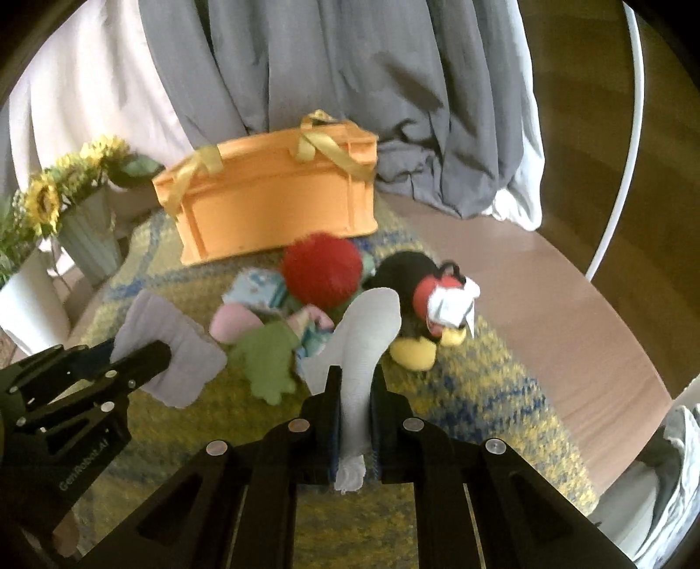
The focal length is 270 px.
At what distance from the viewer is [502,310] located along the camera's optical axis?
0.265 meters

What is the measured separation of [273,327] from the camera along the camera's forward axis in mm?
187

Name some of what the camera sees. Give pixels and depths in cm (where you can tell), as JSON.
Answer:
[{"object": "white cloth", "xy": [367, 337]}, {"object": "red pompom toy", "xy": [321, 273], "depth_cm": 22.9}, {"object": "green plush", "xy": [267, 354], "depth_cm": 17.9}, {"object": "round wooden table", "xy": [568, 315], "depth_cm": 25.5}, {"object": "black mouse plush", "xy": [420, 289], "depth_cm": 20.1}, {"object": "blue tissue pack", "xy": [253, 289], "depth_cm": 25.3}]

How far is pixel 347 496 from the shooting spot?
0.141 metres

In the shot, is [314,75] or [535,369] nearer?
[535,369]

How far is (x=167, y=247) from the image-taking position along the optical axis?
0.383 m

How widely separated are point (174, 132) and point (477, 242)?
630 millimetres

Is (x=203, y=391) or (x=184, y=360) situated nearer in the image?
(x=184, y=360)

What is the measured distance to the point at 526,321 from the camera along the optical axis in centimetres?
25.2

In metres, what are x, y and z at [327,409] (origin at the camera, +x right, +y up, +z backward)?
(-0.009, -0.036, -0.084)

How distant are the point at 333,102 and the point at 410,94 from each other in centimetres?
14.0

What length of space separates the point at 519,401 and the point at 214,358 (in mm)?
233

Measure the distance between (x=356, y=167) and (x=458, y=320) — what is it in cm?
21.5

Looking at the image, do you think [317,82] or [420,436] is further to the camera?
[317,82]

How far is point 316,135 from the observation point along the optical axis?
0.251m

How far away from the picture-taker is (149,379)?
11.0 cm

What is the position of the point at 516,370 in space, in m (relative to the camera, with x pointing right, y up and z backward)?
(0.144, -0.062, -0.203)

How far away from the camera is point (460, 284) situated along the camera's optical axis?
0.635 feet
